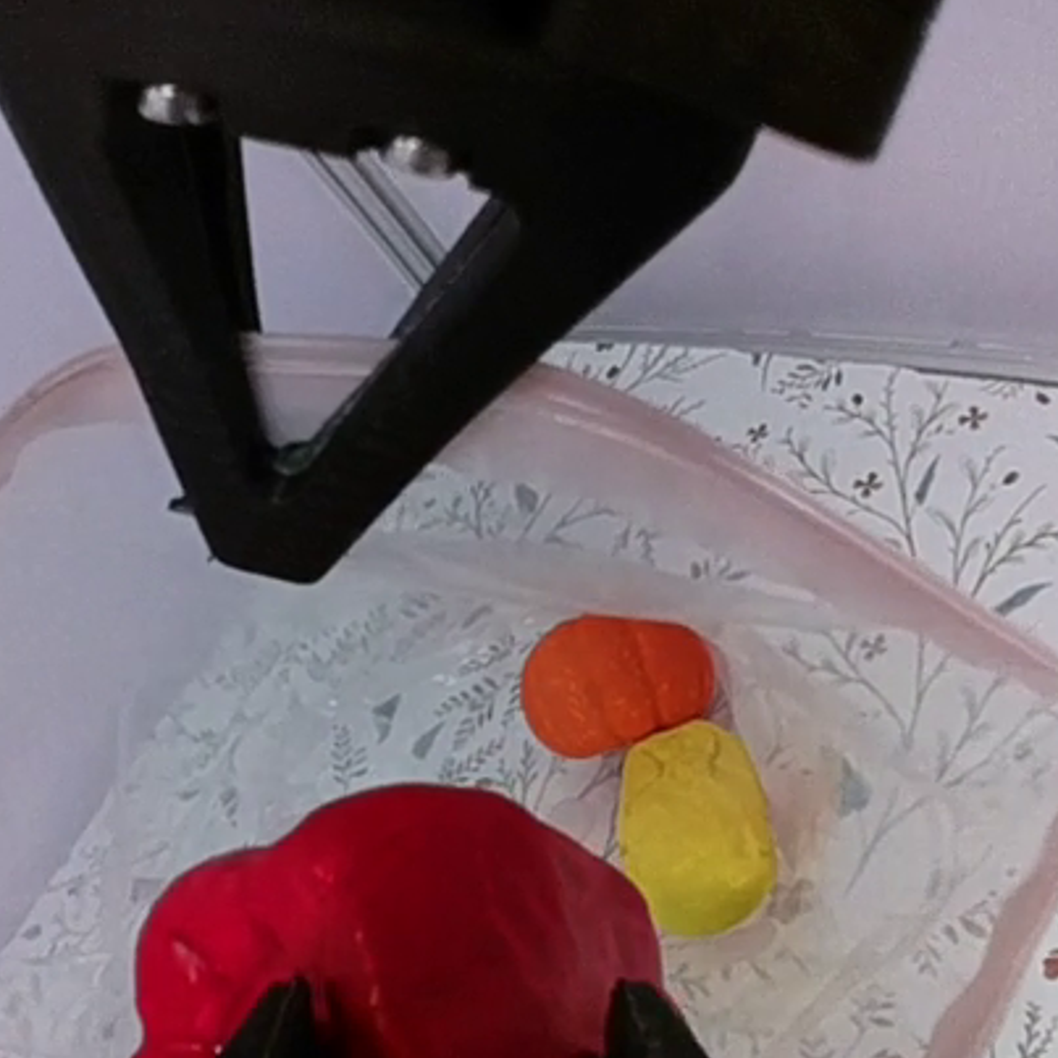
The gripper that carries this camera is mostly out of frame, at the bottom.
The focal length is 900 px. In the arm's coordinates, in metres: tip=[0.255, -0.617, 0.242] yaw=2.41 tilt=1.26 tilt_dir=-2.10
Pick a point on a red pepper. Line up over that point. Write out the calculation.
Red pepper: at (418, 975)
Going straight down, the gripper lands at: (462, 1019)
Offset right in the image ≈ 0.004 m
Offset up in the image ≈ 0.001 m
Image right, in the arm's axes = (cos(yaw), sin(yaw)) = (cos(2.41), sin(2.41)) = (-0.744, 0.668)
Image up, in the arm's axes = (-sin(yaw), cos(yaw)) = (-0.668, -0.744)
Move = offset right × image right + offset up × image up = 0.004 × (-0.744, 0.668) + 0.001 × (-0.668, -0.744) = (-0.004, 0.002) m
New position = tip + move = (0.255, -0.617) + (-0.004, 0.002) = (0.251, -0.615) m
Distance to move = √((-0.004)² + 0.002²) = 0.004 m
Lined up to begin with (within 0.02 m)? 0.004 < 0.02, so yes
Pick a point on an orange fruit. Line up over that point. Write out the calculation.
Orange fruit: at (618, 686)
Going straight down, the gripper lands at: (462, 1019)
Offset right in the image ≈ -0.038 m (measured parallel to the ground, though from here the point appears right of the landing spot)
Offset up in the image ≈ 0.168 m
Image right, in the arm's axes = (cos(yaw), sin(yaw)) = (cos(2.41), sin(2.41)) = (-0.744, 0.668)
Image up, in the arm's axes = (-sin(yaw), cos(yaw)) = (-0.668, -0.744)
Move = offset right × image right + offset up × image up = -0.038 × (-0.744, 0.668) + 0.168 × (-0.668, -0.744) = (-0.084, -0.150) m
New position = tip + move = (0.255, -0.617) + (-0.084, -0.150) = (0.171, -0.767) m
Distance to move = √((-0.084)² + (-0.150)²) = 0.172 m
Lined up to begin with (within 0.02 m)? 0.172 ≥ 0.02, so no
